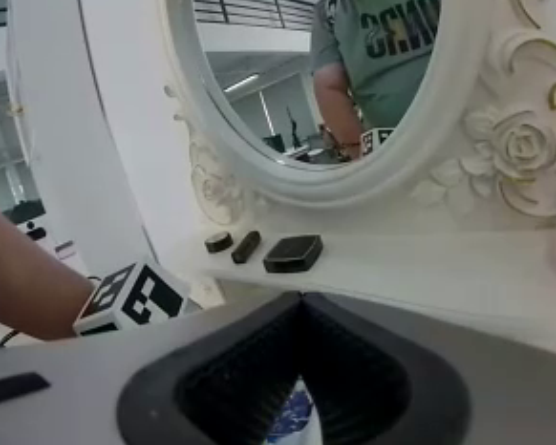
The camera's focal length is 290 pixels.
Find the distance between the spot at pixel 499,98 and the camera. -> 8 in.
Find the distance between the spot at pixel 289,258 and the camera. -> 15 in.
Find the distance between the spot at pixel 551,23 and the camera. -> 6 in.
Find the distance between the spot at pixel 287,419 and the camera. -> 11 in.
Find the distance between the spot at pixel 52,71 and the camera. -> 31 in.
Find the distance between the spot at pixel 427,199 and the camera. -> 12 in.
